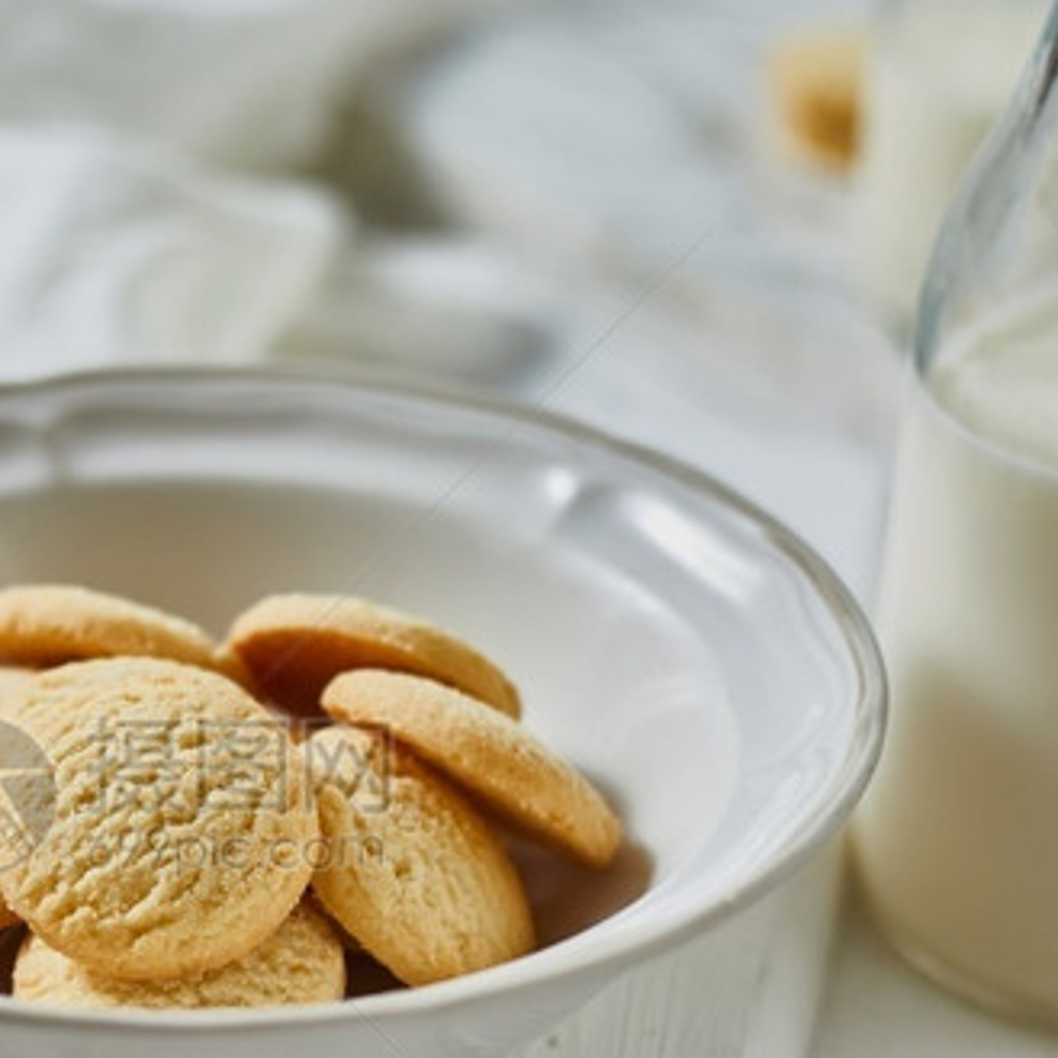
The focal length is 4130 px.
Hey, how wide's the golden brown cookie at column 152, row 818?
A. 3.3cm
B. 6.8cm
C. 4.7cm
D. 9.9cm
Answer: C. 4.7cm
